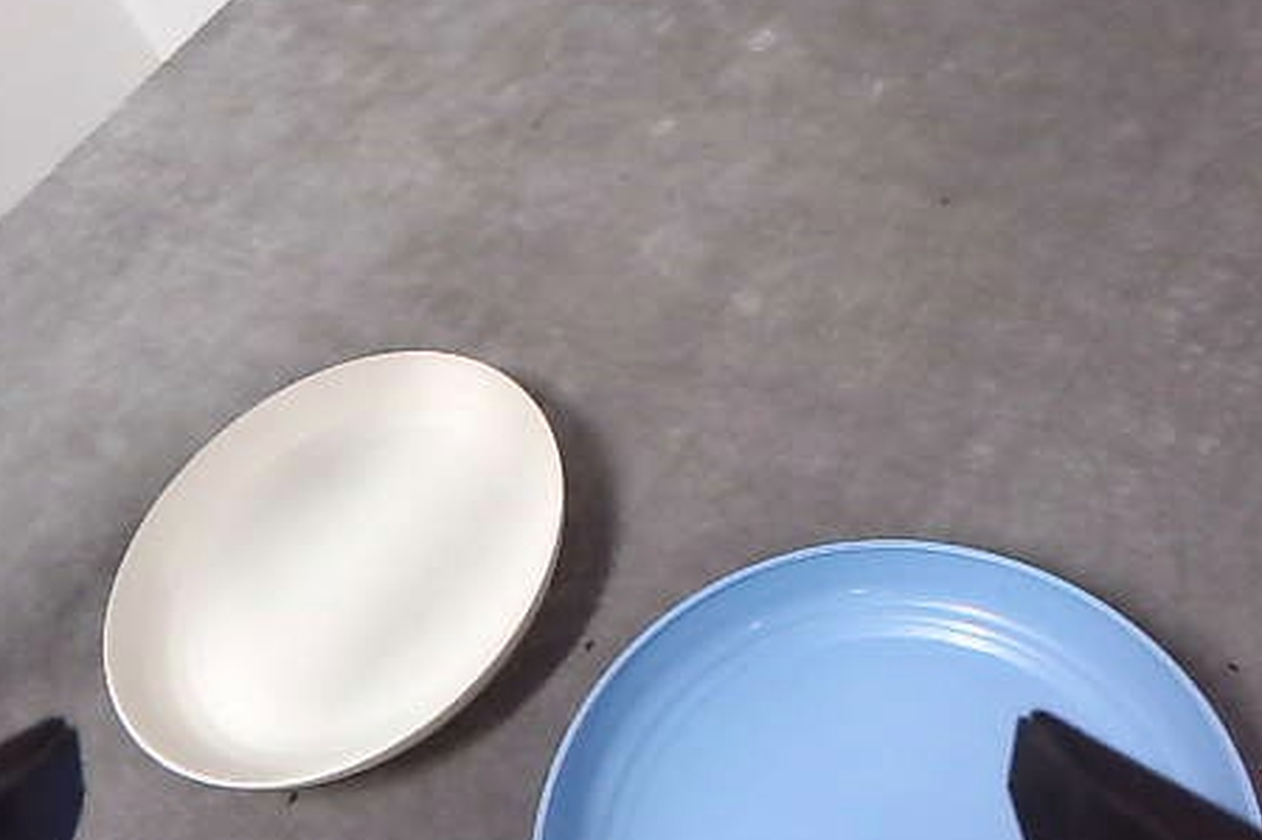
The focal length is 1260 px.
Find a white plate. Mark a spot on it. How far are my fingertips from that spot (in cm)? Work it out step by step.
Where the fingertips would meet: pixel (555, 755), depth ≈ 12.3 cm
White plate: pixel (341, 571), depth ≈ 51.7 cm
Ahead = object depth - fingertip depth = 51.7 - 12.3 = 39.4 cm
Right of the fingertips ≈ -8.4 cm
Down from the fingertips ≈ 2.0 cm
Distance = sqrt(ahead^2 + right^2 + down^2) = sqrt(39.4^2 + (-8.4)^2 + 2.0^2) = 40.3 cm
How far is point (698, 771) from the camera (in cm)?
39.9
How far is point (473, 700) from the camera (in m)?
0.46
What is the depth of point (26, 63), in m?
1.45
